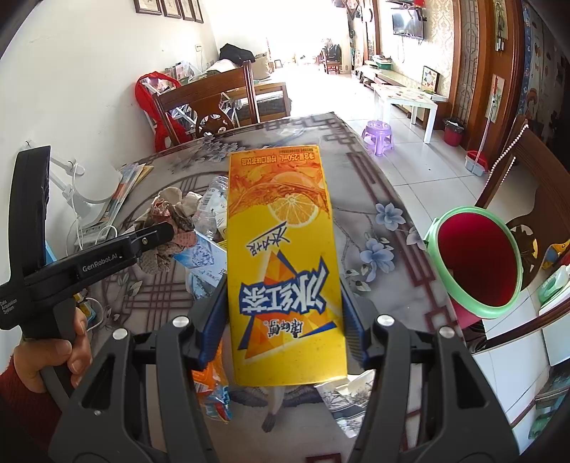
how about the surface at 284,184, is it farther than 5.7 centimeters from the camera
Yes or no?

Yes

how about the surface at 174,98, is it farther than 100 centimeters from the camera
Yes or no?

No

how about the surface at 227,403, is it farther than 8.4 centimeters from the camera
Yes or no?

Yes

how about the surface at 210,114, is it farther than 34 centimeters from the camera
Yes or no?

Yes

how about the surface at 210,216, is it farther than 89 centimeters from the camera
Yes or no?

No

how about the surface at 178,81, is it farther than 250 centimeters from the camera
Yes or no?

No

